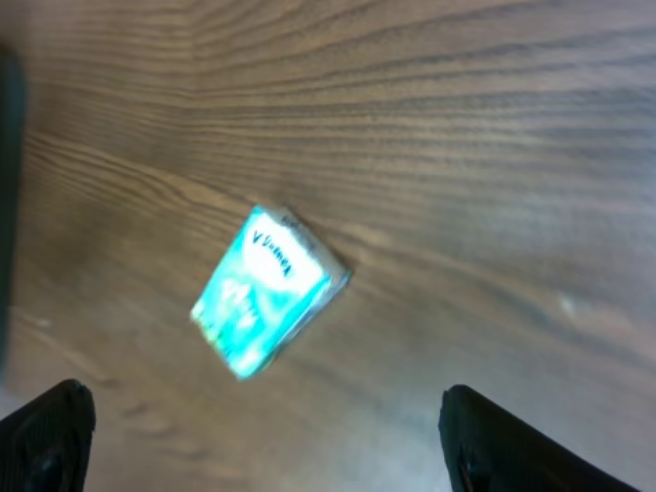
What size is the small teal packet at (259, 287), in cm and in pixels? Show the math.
True size ≈ 7.8 cm
Opposite edges: (207, 340), (312, 234)
Size in pixels = sqrt((312 - 207)^2 + (340 - 234)^2) = 149 px
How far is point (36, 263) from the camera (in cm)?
38.8
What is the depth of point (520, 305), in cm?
17.2
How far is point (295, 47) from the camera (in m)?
0.223
